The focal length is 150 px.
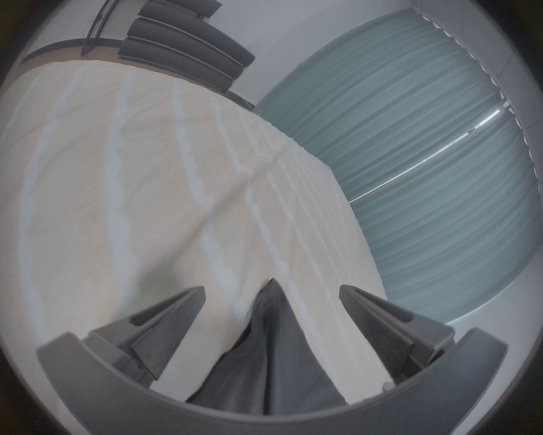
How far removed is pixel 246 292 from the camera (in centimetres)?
12.7

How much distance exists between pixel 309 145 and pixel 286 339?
159.3 centimetres

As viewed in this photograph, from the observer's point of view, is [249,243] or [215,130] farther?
[215,130]

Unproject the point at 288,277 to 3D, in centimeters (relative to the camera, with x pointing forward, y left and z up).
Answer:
(17.8, -2.2, -7.5)

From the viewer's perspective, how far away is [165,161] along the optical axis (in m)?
0.118

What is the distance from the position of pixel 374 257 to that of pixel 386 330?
1.456 m

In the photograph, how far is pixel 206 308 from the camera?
94 millimetres

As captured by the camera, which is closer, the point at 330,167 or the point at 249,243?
the point at 249,243

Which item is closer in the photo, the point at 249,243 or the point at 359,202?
the point at 249,243

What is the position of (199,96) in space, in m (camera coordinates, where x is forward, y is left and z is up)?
(0.203, 0.130, 0.220)

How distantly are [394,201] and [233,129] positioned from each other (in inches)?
53.79

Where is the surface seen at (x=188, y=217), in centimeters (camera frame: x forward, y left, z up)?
(11.6, 7.1, 0.0)

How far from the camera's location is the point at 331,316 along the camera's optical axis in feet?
0.693

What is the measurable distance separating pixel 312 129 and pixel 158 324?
1.692 m

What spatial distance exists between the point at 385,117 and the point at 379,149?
31.9 centimetres

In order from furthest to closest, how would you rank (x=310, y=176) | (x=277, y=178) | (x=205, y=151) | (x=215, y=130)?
(x=310, y=176) → (x=277, y=178) → (x=215, y=130) → (x=205, y=151)

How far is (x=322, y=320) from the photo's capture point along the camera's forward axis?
188 mm

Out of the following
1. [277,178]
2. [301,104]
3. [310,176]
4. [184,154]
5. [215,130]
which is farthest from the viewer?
[301,104]

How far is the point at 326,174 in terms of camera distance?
30.53 inches

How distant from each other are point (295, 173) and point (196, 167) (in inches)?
11.08

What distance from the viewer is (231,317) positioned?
0.343 feet

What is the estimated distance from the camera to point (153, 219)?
3.69 inches

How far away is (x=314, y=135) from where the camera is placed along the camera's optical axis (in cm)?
135.5
